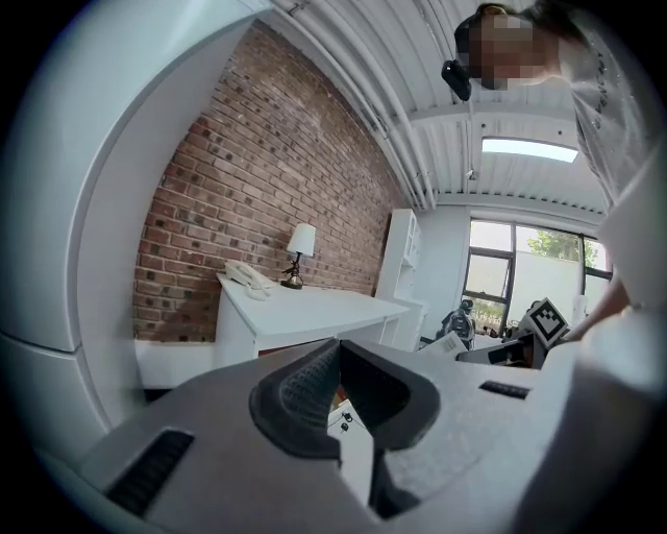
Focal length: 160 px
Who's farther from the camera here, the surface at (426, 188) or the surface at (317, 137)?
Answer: the surface at (426, 188)
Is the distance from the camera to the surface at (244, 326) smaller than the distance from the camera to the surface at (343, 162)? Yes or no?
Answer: yes
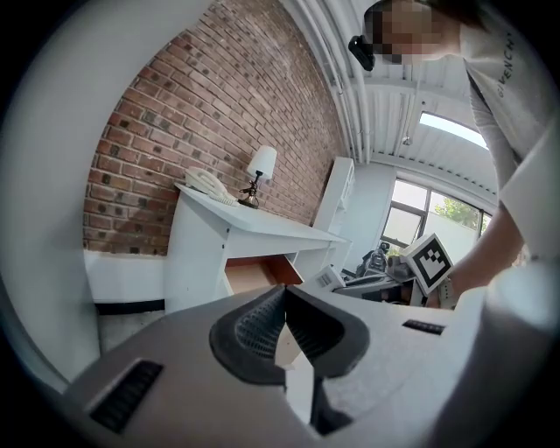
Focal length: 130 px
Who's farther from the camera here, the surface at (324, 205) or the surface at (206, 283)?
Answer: the surface at (324, 205)
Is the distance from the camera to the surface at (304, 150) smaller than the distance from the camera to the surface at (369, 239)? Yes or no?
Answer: yes
